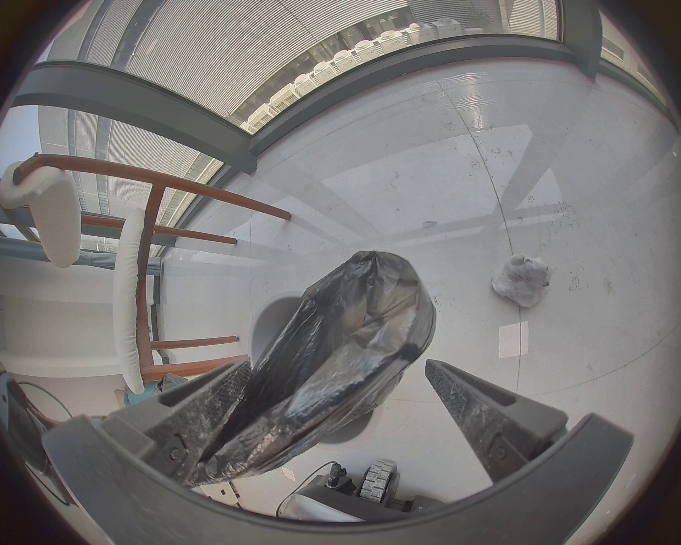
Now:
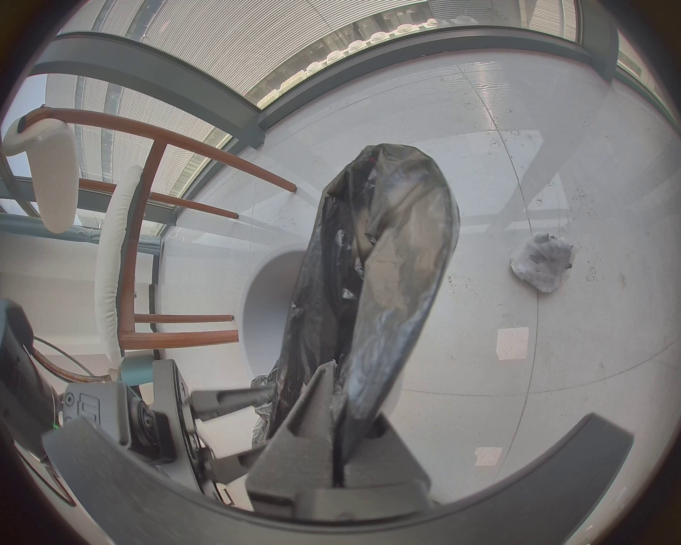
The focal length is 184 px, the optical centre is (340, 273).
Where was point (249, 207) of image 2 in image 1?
[247, 232]
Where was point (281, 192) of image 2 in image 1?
[276, 219]
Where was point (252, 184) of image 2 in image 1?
[247, 210]
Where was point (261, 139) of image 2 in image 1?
[253, 164]
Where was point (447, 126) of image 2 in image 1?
[429, 150]
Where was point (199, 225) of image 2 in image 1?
[199, 246]
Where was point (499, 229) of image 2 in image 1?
[480, 250]
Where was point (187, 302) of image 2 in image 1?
[191, 322]
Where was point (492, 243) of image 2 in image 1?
[474, 264]
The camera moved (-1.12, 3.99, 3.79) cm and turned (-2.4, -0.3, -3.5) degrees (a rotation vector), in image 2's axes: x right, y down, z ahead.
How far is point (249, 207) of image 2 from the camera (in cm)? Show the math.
In image 1: (247, 232)
Lens distortion: too large to triangulate
Depth by eye ~ 66.8 cm
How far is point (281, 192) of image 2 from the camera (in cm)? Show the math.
In image 1: (276, 219)
Lens distortion: too large to triangulate
Depth by eye ~ 57.6 cm
